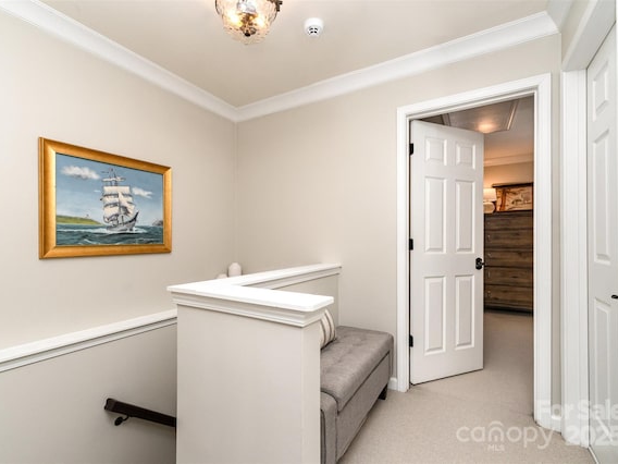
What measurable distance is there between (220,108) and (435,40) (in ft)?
6.64

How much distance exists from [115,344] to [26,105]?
1.59m

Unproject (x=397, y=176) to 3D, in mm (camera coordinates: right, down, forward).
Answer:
(708, -442, 2418)

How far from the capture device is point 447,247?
2.57m

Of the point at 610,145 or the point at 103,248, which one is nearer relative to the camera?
the point at 610,145

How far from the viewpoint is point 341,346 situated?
2.07 meters

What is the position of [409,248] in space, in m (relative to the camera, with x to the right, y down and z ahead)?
(0.82, 0.14, 2.47)

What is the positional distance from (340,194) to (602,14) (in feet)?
5.86

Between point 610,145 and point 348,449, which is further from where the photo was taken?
point 348,449

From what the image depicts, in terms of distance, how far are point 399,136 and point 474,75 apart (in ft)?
2.06

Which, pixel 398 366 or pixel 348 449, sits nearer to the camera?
pixel 348 449

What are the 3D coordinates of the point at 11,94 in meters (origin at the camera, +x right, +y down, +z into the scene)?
(-1.69, -0.78, 1.63)

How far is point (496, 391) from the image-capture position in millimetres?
2347

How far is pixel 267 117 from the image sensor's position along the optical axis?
10.1 ft

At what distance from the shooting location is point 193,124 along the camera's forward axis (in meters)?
2.77

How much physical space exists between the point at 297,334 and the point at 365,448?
3.86 feet

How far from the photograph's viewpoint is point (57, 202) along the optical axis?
1.81 meters

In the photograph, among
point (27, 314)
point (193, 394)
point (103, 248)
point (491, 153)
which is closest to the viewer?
point (193, 394)

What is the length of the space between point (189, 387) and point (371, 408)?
1.33m

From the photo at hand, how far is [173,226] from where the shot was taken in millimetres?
2583

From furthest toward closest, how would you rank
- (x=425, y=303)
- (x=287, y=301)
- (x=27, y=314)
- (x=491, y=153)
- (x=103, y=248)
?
(x=491, y=153), (x=425, y=303), (x=103, y=248), (x=27, y=314), (x=287, y=301)

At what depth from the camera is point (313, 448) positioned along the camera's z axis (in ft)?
3.81

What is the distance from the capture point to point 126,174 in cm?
221
